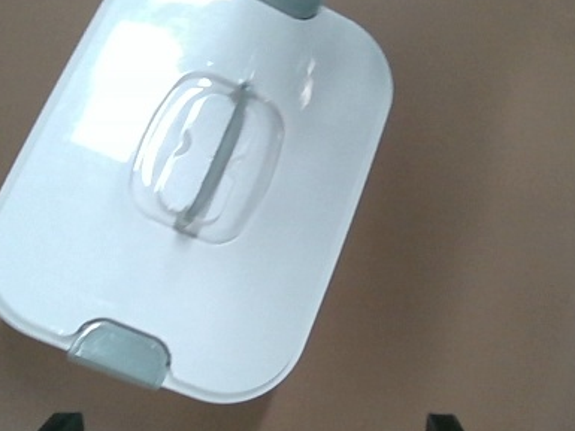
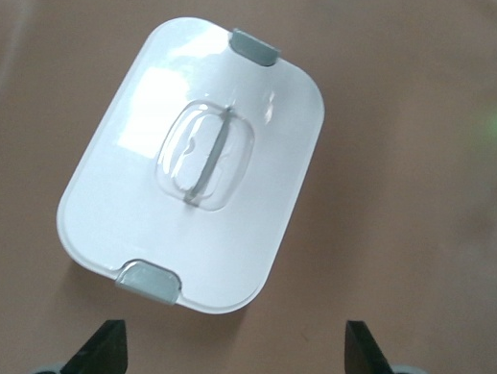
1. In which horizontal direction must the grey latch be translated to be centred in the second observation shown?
right
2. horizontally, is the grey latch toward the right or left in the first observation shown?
left
